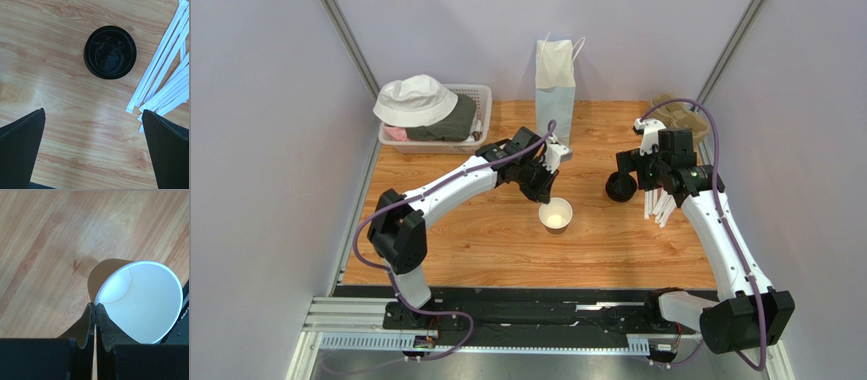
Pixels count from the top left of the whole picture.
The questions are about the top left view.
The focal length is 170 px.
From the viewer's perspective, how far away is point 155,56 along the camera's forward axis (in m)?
0.34

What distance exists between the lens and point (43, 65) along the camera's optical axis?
339mm

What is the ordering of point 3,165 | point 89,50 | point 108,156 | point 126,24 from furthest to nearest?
point 108,156, point 126,24, point 89,50, point 3,165

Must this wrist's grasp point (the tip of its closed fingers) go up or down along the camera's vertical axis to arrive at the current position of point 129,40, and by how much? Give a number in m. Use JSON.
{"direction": "up", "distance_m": 0.111}

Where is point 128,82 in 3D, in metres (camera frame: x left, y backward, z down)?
(-0.069, -0.346, -0.025)

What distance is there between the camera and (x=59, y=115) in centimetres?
35.1

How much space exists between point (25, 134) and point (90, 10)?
29.3 cm

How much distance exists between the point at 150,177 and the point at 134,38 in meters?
0.30

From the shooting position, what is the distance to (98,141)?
358 mm

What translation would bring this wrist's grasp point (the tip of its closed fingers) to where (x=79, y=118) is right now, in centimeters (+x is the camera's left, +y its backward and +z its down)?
(3.1, -20.3, 3.4)

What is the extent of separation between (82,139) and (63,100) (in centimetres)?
9.2

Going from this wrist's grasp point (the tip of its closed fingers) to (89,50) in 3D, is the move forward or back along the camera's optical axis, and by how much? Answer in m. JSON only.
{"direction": "forward", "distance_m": 0.137}

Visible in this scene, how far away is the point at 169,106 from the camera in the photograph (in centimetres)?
34.3

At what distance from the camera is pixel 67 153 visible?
36.0 cm

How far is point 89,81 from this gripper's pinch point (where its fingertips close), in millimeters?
199

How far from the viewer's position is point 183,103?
352 millimetres

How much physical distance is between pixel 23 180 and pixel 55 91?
0.817ft

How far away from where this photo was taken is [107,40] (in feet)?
0.98

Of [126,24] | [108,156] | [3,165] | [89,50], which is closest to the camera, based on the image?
[3,165]

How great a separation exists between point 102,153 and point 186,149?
30.1 cm

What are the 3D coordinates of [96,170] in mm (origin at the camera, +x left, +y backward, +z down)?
(-5, -366, 165)

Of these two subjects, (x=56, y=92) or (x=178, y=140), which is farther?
(x=56, y=92)

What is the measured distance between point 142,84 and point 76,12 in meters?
0.20

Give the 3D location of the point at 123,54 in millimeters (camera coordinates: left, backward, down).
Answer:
(-51, -302, -72)

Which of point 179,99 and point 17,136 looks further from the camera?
point 179,99

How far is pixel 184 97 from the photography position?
343mm

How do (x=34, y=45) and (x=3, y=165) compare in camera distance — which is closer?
(x=3, y=165)
